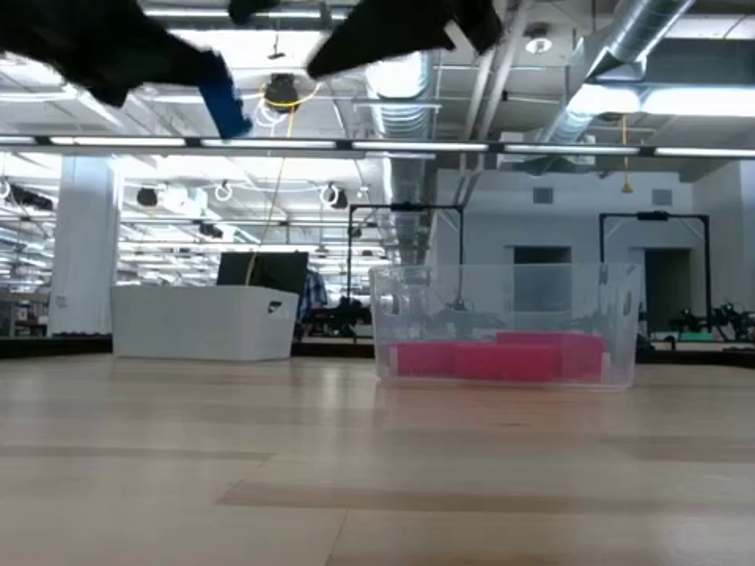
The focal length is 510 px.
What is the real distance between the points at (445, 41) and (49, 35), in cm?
20.9
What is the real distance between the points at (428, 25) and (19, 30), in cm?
25.7
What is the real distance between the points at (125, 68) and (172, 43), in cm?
3.5
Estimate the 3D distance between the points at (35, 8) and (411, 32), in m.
0.190
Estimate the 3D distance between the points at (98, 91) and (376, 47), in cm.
26.1
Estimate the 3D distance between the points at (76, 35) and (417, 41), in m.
0.227
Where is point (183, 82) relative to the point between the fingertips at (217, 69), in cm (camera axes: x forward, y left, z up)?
0.5, 2.7, -0.7
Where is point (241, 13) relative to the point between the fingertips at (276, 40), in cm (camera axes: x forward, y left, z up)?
-3.3, 0.6, -0.4
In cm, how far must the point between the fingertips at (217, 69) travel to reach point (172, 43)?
3.6
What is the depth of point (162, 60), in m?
0.340
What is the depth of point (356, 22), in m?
0.272
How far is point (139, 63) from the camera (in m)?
0.332
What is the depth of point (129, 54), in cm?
32.9
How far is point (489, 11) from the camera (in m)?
0.267
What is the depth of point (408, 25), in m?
0.263
